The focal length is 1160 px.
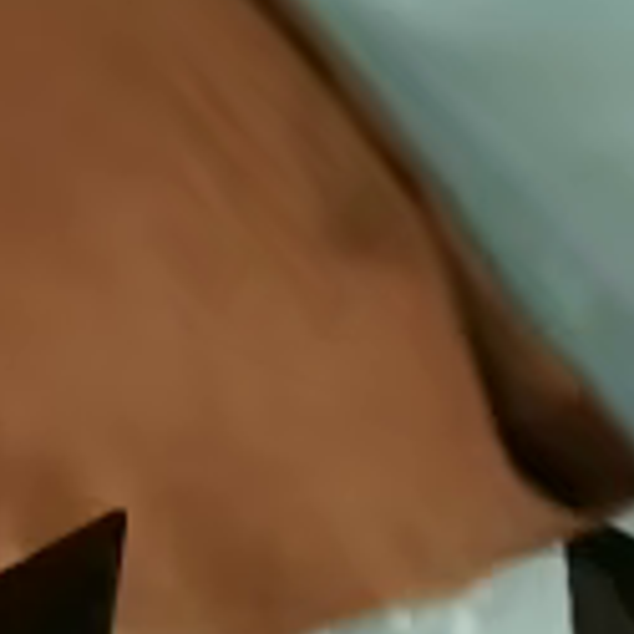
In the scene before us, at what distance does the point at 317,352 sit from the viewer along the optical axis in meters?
0.192

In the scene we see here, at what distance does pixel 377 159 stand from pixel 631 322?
0.042 meters

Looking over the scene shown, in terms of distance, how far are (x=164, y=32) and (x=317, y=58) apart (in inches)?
0.96

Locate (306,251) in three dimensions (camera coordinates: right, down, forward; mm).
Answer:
(-2, -10, 181)

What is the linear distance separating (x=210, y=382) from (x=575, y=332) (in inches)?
2.80

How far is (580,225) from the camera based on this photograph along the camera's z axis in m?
0.156

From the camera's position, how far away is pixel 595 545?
0.180m

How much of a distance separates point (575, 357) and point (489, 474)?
0.098 feet

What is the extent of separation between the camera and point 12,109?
0.633 feet

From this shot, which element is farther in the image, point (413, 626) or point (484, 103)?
point (413, 626)

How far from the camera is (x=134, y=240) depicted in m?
0.197

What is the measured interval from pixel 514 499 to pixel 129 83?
0.091 metres

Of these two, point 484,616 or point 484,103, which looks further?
point 484,616

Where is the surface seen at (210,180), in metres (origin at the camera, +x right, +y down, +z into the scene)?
(-0.017, -0.021, 0.181)

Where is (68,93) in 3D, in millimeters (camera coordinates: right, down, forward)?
(-39, -36, 185)

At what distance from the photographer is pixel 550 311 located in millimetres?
167

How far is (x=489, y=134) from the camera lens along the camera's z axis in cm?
15.5

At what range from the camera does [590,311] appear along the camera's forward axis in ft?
0.537

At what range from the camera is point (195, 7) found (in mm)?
165

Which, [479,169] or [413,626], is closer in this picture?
[479,169]
